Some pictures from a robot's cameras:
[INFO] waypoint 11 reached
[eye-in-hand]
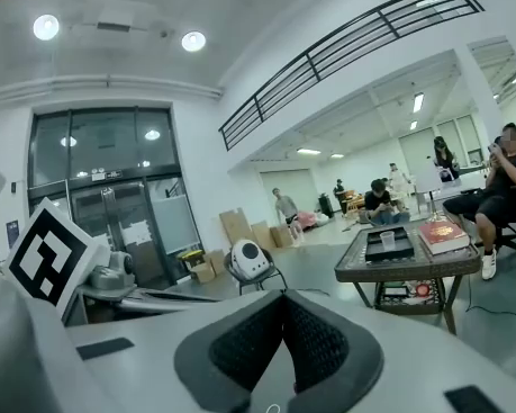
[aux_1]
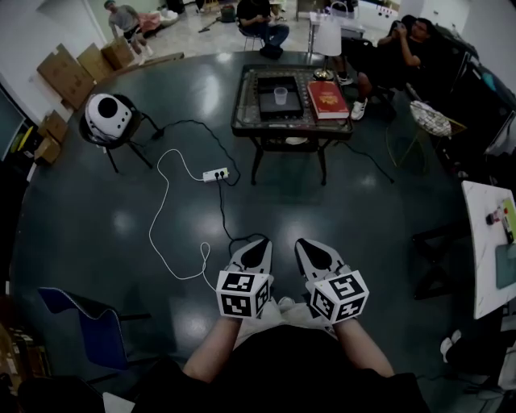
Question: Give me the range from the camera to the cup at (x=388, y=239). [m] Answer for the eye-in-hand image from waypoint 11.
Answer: Roughly 0.7 metres.

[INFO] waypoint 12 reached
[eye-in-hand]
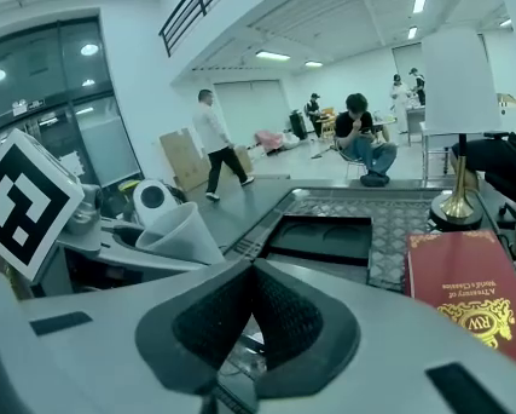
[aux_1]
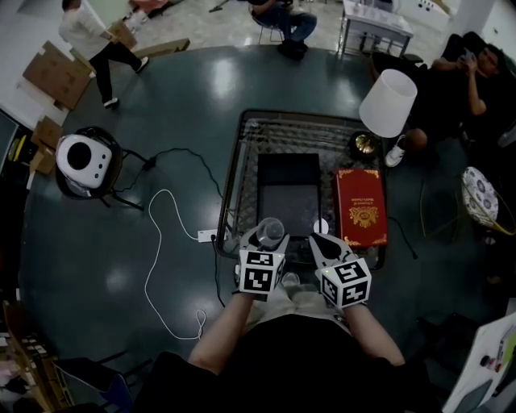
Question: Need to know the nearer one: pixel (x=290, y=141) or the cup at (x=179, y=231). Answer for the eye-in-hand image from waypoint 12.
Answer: I'd say the cup at (x=179, y=231).

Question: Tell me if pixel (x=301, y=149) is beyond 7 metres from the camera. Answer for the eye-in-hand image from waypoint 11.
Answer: no

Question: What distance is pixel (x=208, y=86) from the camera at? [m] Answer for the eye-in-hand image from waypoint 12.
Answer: Roughly 3.9 metres.

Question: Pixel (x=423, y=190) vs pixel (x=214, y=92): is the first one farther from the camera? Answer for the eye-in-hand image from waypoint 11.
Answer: no

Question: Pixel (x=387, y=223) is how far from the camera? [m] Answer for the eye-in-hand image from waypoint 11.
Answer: About 2.1 metres from the camera.

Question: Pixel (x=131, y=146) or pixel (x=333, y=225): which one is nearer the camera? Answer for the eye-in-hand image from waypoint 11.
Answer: I'd say pixel (x=131, y=146).

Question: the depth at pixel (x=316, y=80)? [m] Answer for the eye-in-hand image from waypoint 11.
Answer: That's 2.6 metres.

